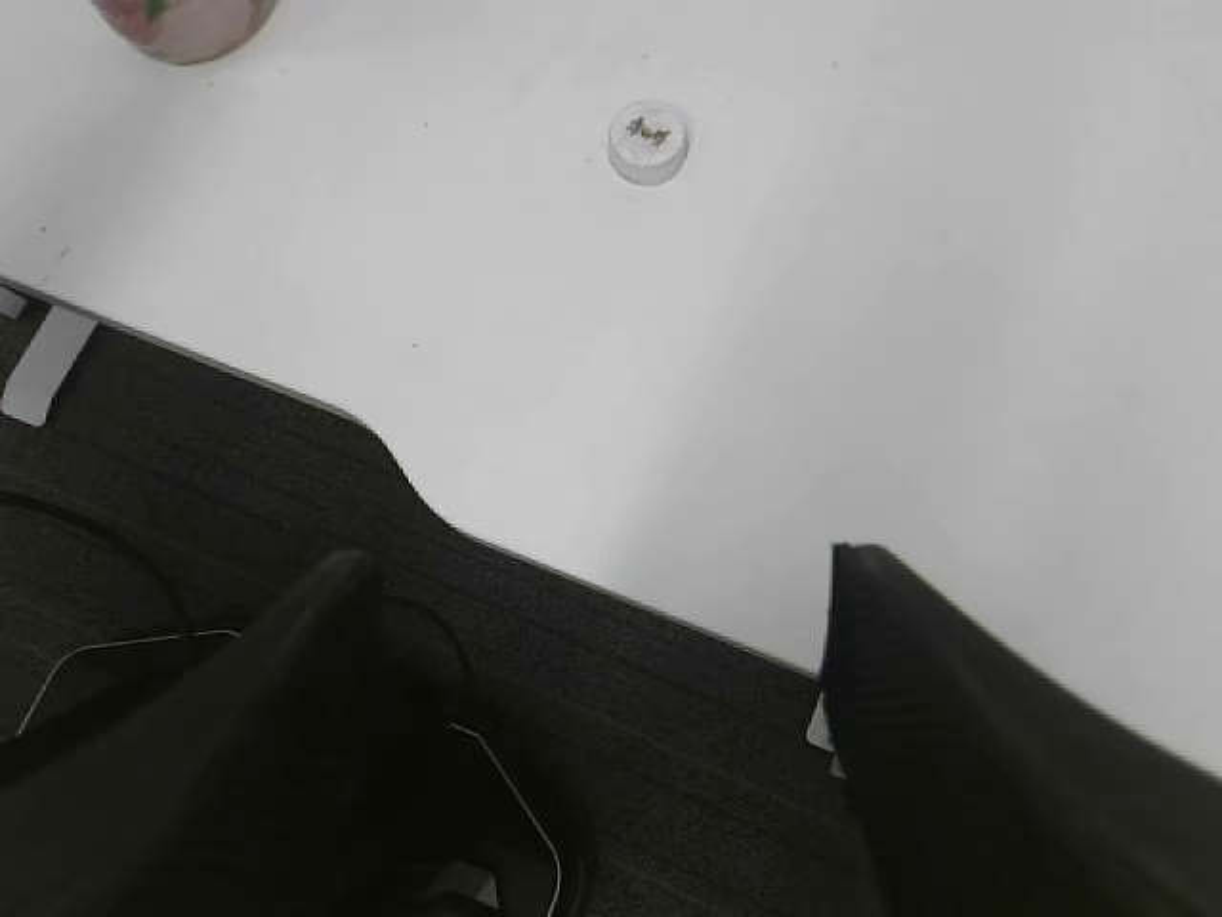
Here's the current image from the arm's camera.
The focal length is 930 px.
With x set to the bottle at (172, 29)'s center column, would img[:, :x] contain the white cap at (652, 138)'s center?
no
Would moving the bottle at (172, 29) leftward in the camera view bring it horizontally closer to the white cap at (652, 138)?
no
